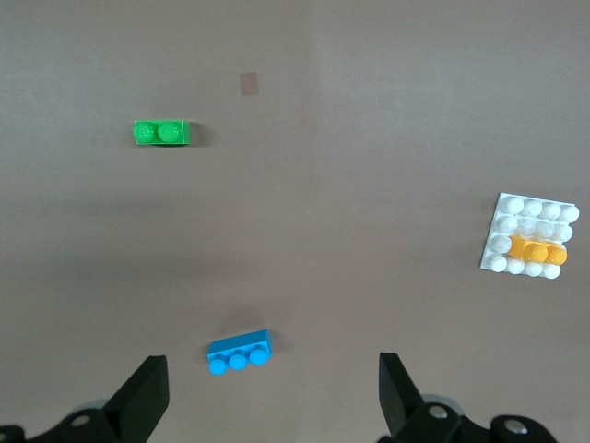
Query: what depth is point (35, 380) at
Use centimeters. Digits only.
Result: 58.0
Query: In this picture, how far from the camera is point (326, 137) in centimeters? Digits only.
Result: 52.3
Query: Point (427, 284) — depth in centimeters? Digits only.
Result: 58.8
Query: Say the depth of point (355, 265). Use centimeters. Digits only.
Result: 57.1
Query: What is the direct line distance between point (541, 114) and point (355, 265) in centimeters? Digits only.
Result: 36.3
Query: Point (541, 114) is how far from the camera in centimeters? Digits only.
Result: 53.7
